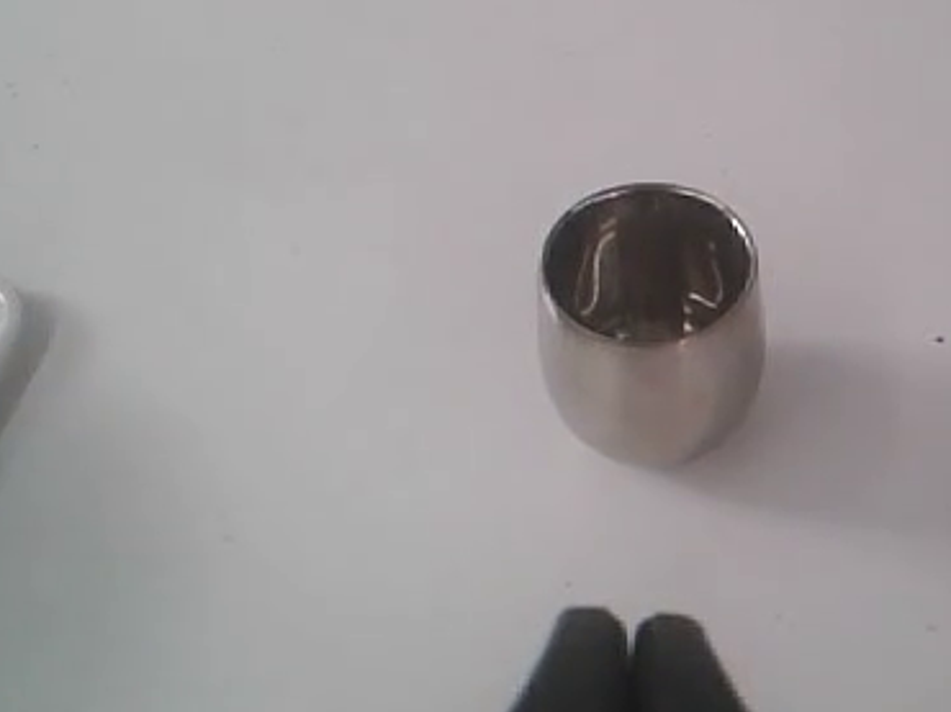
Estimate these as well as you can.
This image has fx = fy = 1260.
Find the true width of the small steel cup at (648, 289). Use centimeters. Somewhere near 7.0 centimeters.
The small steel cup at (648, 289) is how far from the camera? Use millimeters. The depth is 443 millimeters.
